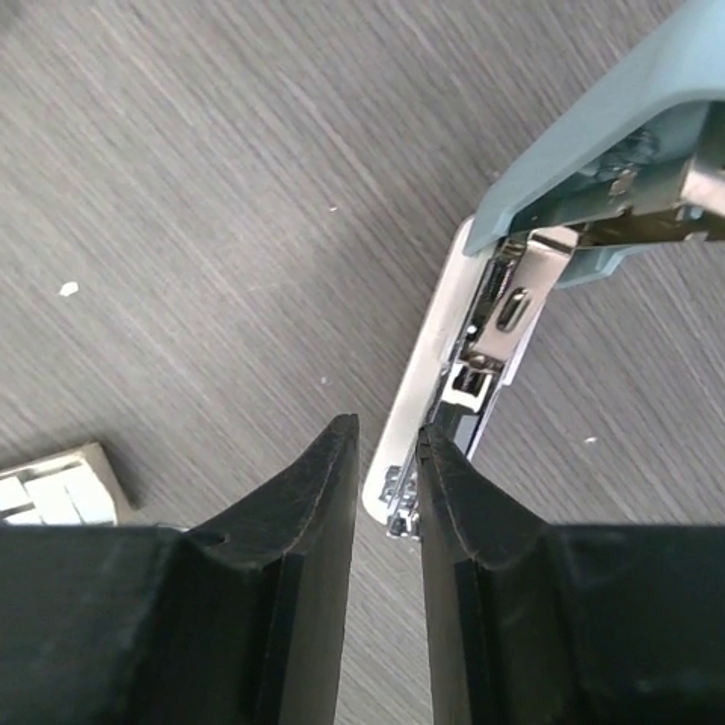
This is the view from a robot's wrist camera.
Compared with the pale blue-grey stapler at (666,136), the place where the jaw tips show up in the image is lower.
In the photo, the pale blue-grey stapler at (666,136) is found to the right of the gripper.
